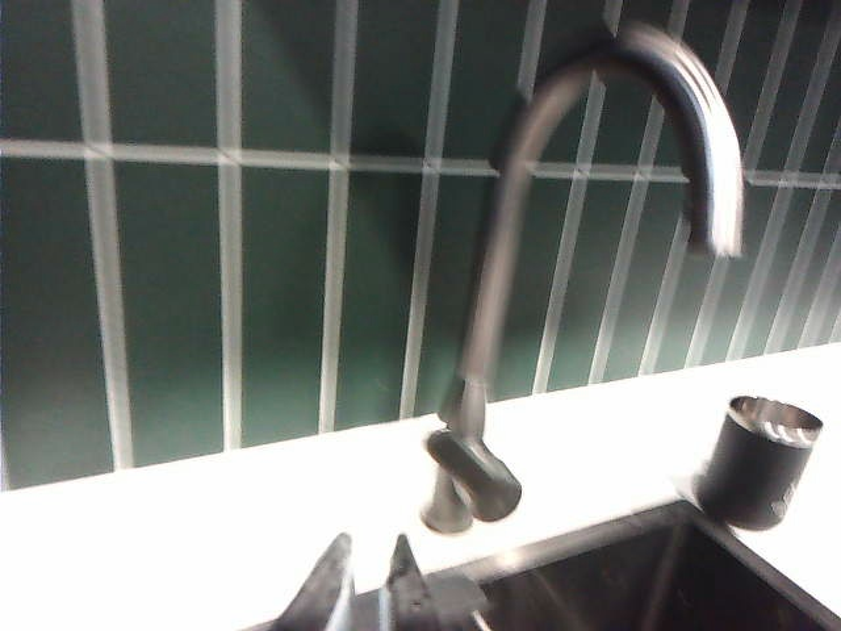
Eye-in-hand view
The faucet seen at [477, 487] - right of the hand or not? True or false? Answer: True.
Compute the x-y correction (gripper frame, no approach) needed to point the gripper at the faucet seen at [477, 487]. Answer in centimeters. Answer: It's 3.9 cm to the right and 23.0 cm down in the gripper's frame.
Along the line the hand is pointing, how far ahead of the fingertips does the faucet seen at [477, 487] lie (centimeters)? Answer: About 24.6 cm along the axis.
